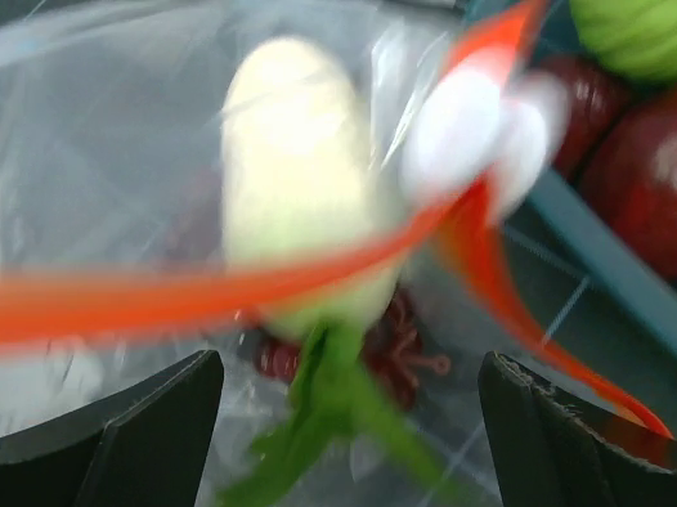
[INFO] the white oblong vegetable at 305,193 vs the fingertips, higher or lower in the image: Higher.
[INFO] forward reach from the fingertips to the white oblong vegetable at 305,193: 4.4 centimetres.
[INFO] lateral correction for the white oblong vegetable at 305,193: Left: 1.3 centimetres.
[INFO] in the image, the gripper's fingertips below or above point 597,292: Below.
